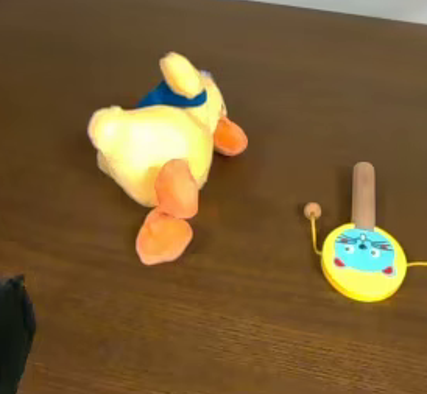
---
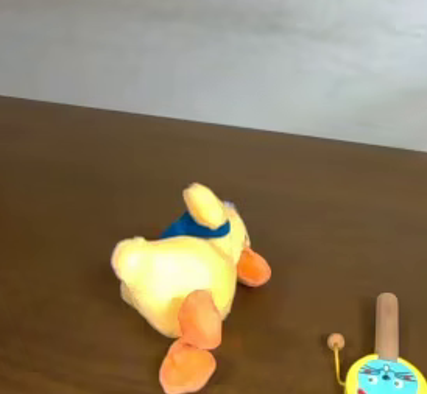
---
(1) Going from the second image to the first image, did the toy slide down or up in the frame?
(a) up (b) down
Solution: a
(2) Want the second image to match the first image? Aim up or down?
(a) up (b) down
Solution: b
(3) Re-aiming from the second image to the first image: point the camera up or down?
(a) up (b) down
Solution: b
